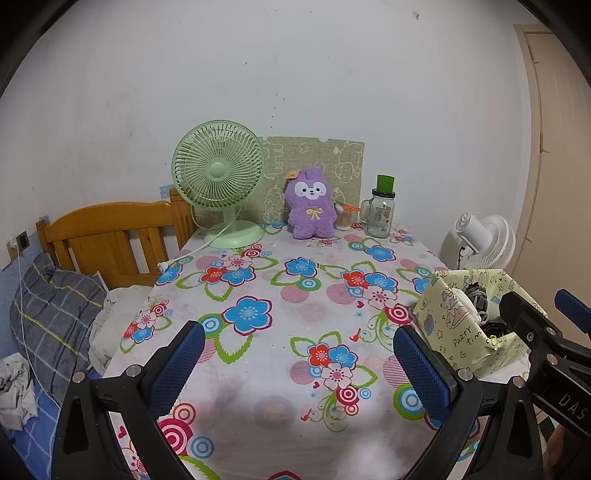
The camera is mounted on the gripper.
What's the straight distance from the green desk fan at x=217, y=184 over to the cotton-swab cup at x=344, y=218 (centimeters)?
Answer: 39.2 cm.
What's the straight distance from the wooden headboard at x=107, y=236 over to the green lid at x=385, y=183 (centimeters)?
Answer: 99.8 cm.
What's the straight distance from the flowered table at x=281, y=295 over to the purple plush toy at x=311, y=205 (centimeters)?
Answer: 30.5 cm.
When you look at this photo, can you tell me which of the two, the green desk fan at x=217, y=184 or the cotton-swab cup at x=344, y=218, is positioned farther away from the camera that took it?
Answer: The cotton-swab cup.
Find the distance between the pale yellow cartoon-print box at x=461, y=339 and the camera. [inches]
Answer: 8.5 in.
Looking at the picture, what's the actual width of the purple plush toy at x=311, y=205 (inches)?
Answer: 5.4 in.
